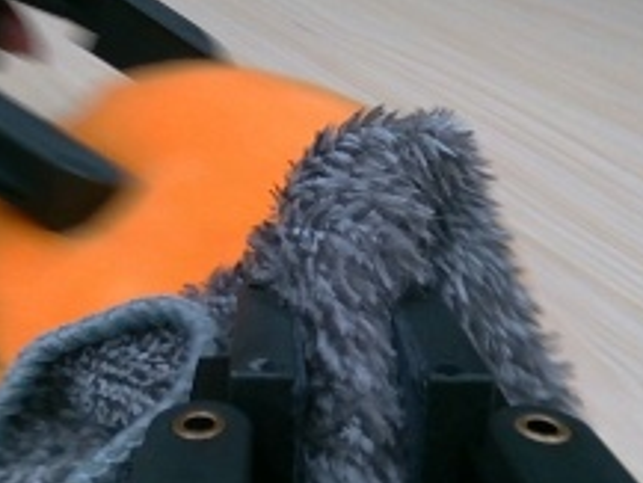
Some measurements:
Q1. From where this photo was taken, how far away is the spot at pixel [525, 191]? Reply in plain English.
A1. 11.2 inches, roughly.

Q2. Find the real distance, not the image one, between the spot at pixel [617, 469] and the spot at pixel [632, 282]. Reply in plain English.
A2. About 7.9 inches.

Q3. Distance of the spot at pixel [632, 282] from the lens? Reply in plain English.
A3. About 9.7 inches from the camera.

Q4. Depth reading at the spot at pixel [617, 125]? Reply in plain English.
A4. About 13.0 inches from the camera.

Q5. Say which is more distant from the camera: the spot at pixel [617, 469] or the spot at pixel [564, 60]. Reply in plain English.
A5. The spot at pixel [564, 60], by depth.

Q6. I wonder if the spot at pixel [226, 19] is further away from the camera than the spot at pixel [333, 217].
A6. Yes

